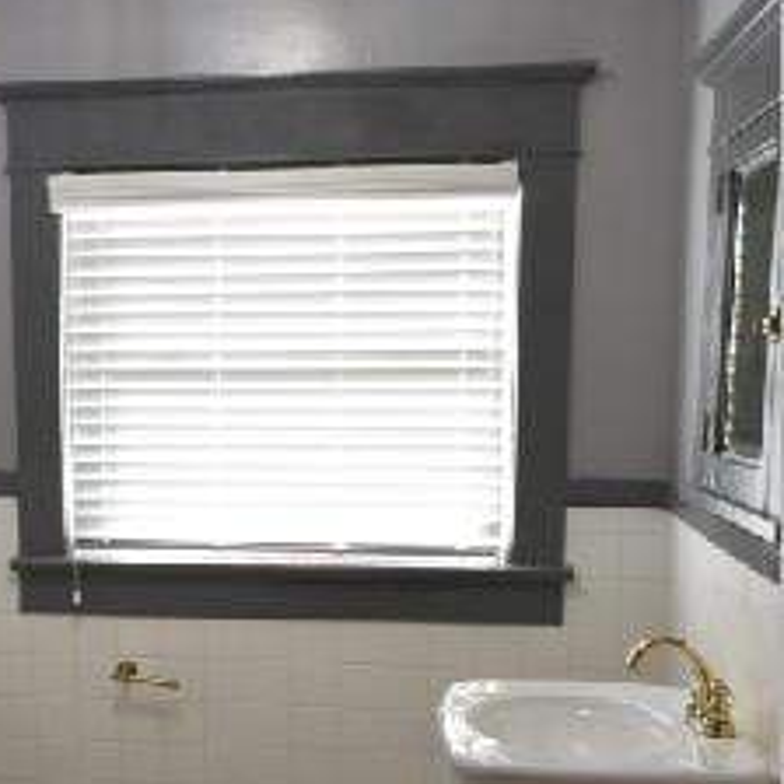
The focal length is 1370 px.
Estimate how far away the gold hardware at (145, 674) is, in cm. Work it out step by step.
Opposite edges: (111, 669), (181, 685)
Actual span ≈ 18.8 cm
Span in pixels = √((181 − 111)² + (685 − 669)²) = 72 px
Depth = focal length × actual span / span in pixels = 1370 × 18.8 / 72 = 357.7 cm
